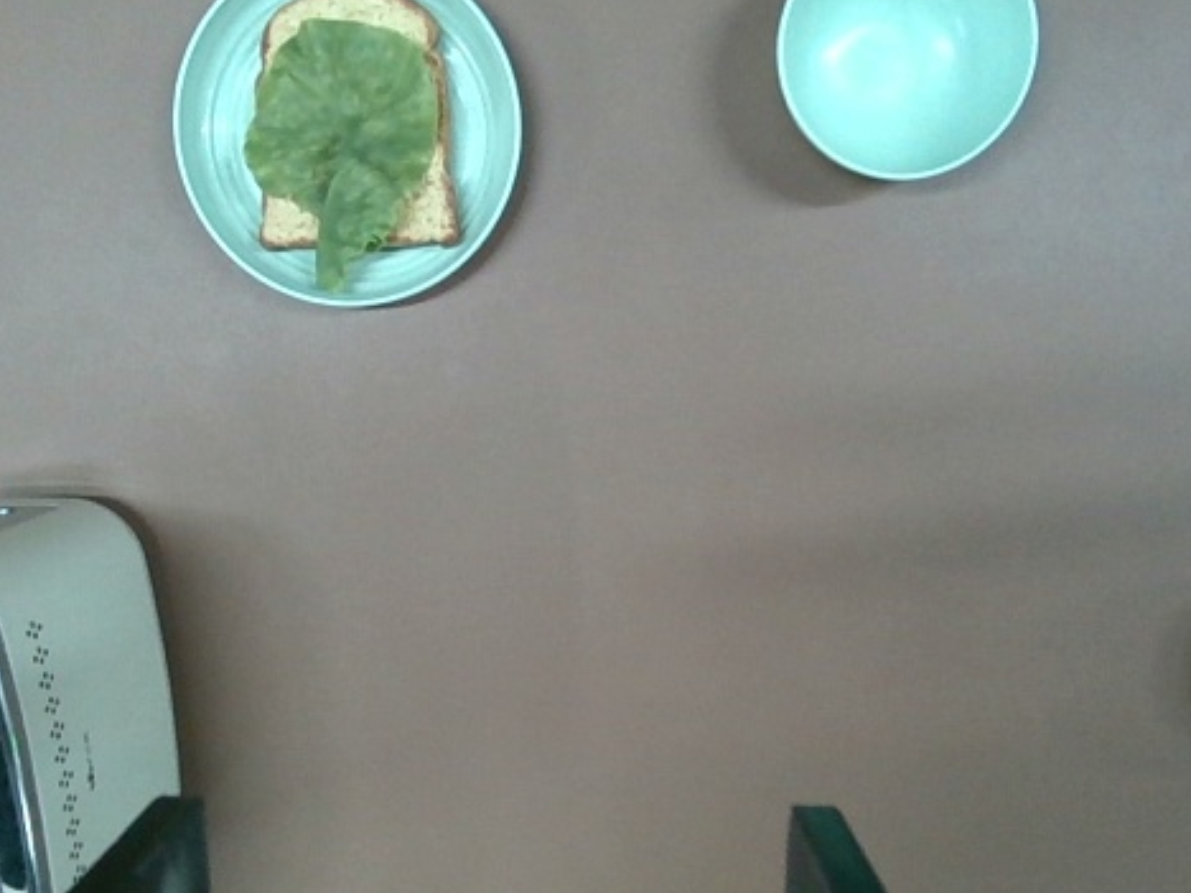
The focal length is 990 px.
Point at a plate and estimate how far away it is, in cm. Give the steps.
Location: (222, 67)
Opposite edges: (174, 124), (520, 124)
Size in pixels = 520 − 174 = 346 px
True size ≈ 19.9 cm
Depth = focal length × true size ÷ size in pixels = 990 × 19.9 ÷ 346 = 56.9 cm
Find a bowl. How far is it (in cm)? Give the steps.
Location: (912, 19)
Opposite edges: (777, 44), (1037, 44)
Size in pixels = 1037 − 777 = 260 px
True size ≈ 13.5 cm
Depth = focal length × true size ÷ size in pixels = 990 × 13.5 ÷ 260 = 51.4 cm
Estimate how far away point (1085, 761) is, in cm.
62.9
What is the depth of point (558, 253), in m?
0.590
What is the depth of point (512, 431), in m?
0.608
